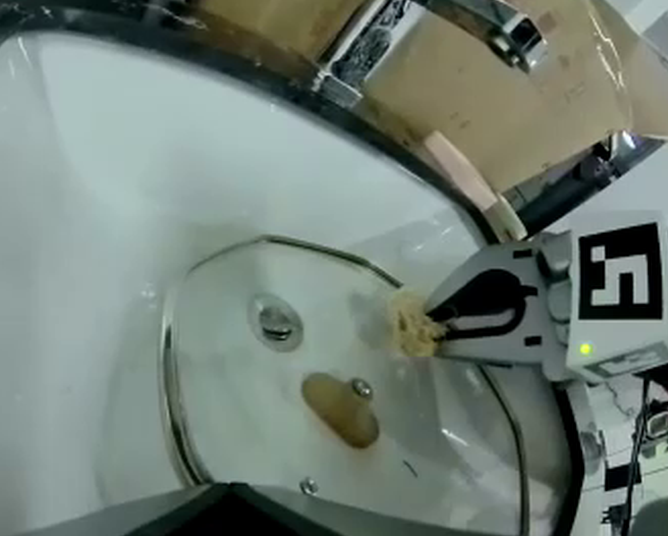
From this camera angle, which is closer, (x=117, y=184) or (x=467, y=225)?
(x=117, y=184)

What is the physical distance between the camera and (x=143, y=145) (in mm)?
176

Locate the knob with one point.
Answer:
(363,390)

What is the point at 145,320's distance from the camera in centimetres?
15.8

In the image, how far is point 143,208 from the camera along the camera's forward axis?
20.2cm

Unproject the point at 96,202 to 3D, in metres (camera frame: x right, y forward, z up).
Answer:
(-0.148, 0.164, 0.051)

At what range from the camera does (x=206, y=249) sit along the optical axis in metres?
0.250

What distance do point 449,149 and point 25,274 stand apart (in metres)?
0.420

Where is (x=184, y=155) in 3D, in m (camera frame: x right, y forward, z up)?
(-0.098, 0.197, 0.083)

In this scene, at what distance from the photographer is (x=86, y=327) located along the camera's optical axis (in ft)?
0.367

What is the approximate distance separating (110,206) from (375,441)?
273mm

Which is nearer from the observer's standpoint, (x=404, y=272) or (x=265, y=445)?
(x=265, y=445)

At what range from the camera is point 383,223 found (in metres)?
0.349

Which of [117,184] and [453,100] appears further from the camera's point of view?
[453,100]

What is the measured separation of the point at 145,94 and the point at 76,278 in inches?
4.69

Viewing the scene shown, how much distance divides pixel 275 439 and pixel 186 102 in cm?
22.8

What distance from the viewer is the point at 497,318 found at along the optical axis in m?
0.260

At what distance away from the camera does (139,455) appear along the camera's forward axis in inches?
4.00
